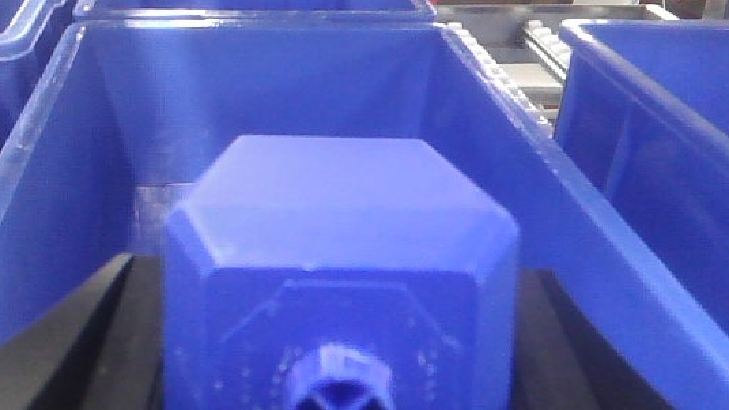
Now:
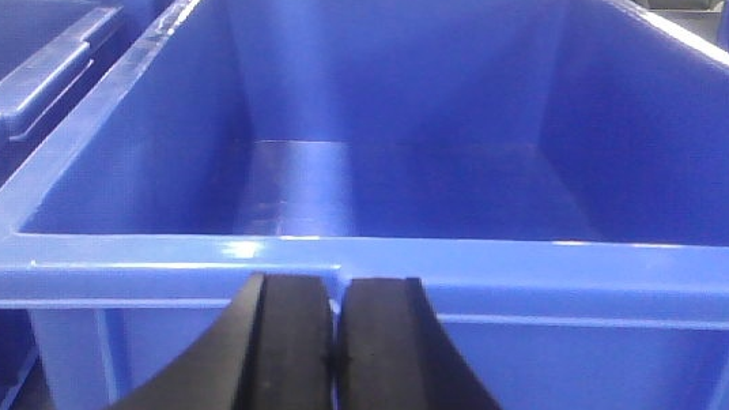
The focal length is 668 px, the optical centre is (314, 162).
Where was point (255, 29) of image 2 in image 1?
[129, 81]
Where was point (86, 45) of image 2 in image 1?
out of view
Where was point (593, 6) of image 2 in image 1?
[454, 62]
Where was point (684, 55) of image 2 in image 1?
[524, 146]
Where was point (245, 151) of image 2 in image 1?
[127, 203]
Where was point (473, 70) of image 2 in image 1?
[349, 111]
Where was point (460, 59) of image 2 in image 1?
[335, 102]
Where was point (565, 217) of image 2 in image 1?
hidden
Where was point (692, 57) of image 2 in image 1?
[531, 152]
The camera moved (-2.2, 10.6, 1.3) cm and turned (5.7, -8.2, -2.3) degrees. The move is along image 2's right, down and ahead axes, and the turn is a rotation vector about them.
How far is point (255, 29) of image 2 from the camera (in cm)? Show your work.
In image 1: (129, 81)
Lens distortion: small
Corrected for the turn = (129, 81) rotated by (-5.7, 8.2, 2.3) degrees = (232, 144)
Shift in y = 144 − 29 = 115 px
Pixels from centre = 144 − 162 = -18 px
Depth = (focal length × move down − pixels from centre × move ahead) / shift = (668 × 10.6 − (-18) × 1.3) / 115 = (7080.8 − (-23.4)) / 115 = 7104.2 / 115 = 61.8 cm
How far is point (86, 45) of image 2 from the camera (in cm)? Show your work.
In image 1: out of view, so can't triangulate
Depth ≈ 41.2 cm
